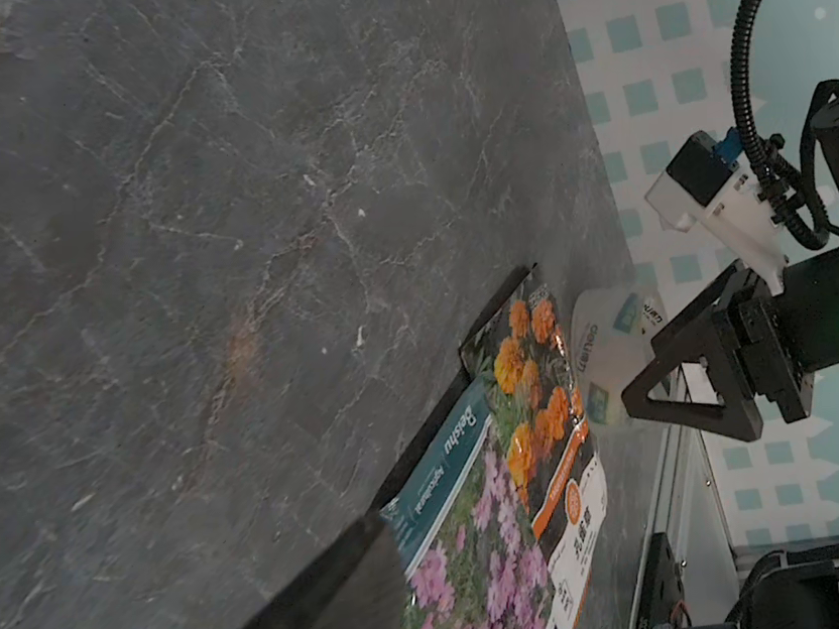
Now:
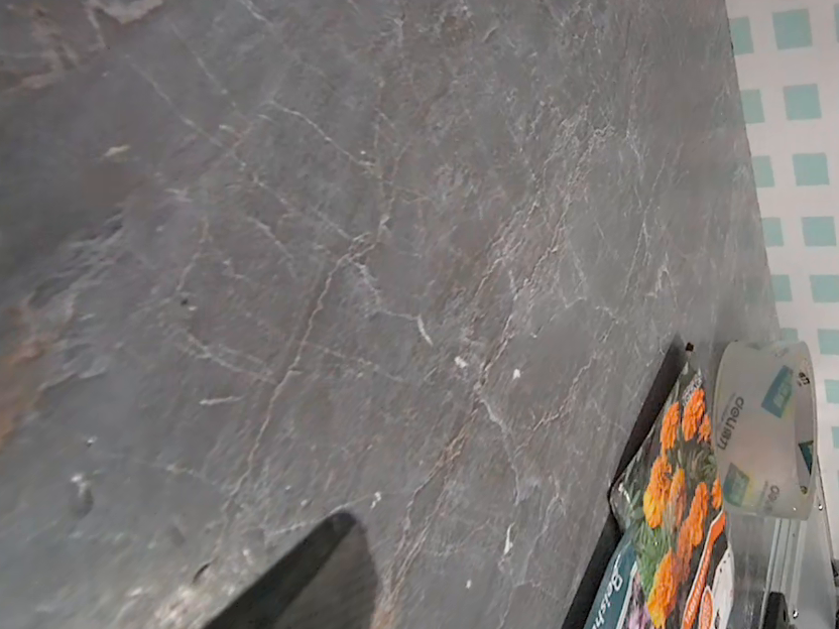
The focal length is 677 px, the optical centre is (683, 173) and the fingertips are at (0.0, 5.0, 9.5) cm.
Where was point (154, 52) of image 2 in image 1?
out of view
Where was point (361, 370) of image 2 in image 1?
[223, 146]
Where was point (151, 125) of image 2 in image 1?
out of view
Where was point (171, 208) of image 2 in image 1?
out of view
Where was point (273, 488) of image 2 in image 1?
[155, 194]
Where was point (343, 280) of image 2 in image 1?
[205, 77]
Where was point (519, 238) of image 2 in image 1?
[358, 112]
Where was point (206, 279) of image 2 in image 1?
[101, 32]
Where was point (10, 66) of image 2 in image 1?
out of view
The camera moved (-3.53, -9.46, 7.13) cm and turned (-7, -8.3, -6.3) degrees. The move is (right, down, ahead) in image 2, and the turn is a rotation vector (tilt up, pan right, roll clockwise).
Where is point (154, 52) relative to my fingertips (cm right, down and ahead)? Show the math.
Same point in image 1: out of view, so can't triangulate
Depth by eye ≈ 12.2 cm
Right of the camera ≈ -9.6 cm
Down from the camera ≈ -2.0 cm
From the fingertips = (right, down, depth) − fingertips = (-9.6, -2.0, 12.2) − (0.0, 5.0, 9.5) = (-9.6, -7.0, 2.7) cm
Is that point where the fingertips would close? no
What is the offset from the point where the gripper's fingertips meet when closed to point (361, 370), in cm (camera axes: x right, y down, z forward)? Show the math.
Same point in image 1: (223, 146)
Lens distortion: small
Without the rotation = (223, 146) rotated by (7, 8.3, 6.3) degrees = (358, 26)
Disparity in y = 26 − 370 = -344 px
Pixels from centre = 26 − 173 = -147 px
Depth = (focal length × move down − pixels from centre × move ahead) ÷ disparity = (677 × (-9.46) − (-147) × 7.13) ÷ (-344) = (-6404.42 − (-1048.11)) ÷ (-344) = -5356.31 ÷ (-344) = 15.6 cm
Right of the camera ≈ -7.4 cm
Down from the camera ≈ 4.3 cm
From the fingertips = (right, down, depth) − fingertips = (-7.4, 4.3, 15.6) − (0.0, 5.0, 9.5) = (-7.4, -0.7, 6.1) cm
Is that point where the fingertips would close? no
